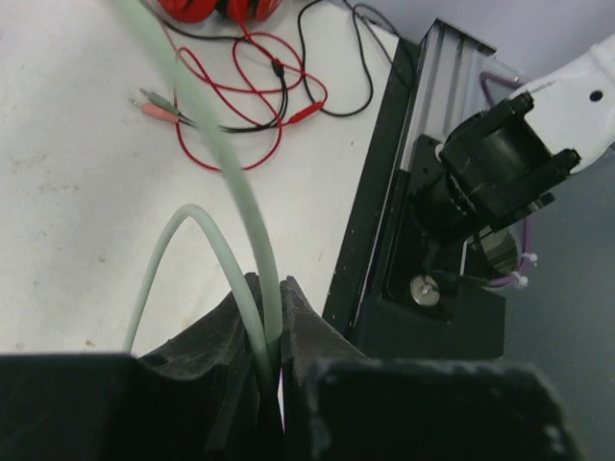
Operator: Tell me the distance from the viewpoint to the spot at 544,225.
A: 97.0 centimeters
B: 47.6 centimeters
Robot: B: 47.6 centimeters
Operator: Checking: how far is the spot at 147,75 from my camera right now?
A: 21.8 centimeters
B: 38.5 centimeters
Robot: B: 38.5 centimeters
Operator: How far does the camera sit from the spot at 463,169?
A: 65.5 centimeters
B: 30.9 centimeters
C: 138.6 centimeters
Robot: B: 30.9 centimeters
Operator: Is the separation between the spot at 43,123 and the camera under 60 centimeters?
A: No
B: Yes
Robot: B: Yes
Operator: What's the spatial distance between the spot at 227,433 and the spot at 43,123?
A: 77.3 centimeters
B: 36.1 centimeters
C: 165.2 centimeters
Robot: B: 36.1 centimeters
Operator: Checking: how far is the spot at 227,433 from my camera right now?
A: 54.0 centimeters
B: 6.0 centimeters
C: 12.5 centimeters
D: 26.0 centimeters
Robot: B: 6.0 centimeters
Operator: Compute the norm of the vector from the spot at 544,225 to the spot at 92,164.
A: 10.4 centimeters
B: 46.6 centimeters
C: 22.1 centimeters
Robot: B: 46.6 centimeters
